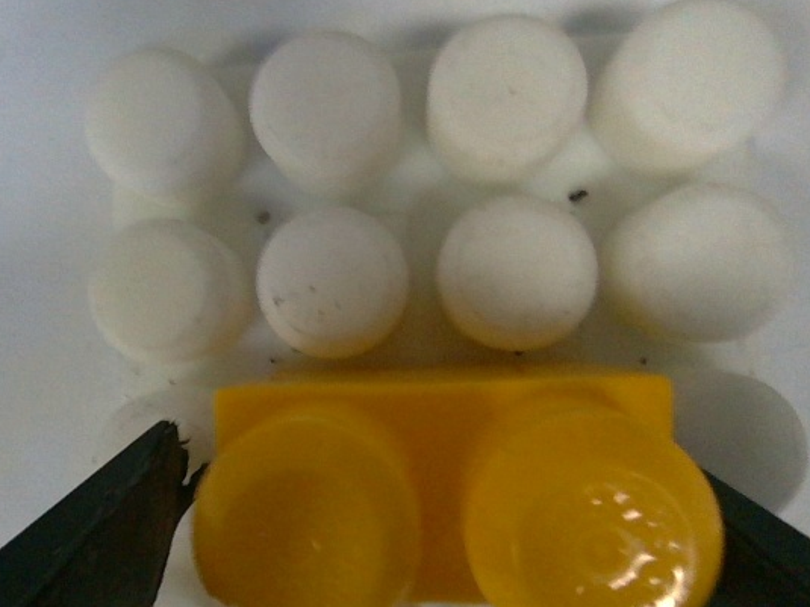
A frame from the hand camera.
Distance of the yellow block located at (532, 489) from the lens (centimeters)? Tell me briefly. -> About 6.3 cm from the camera.
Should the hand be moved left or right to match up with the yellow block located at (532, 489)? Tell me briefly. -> Easy: right.
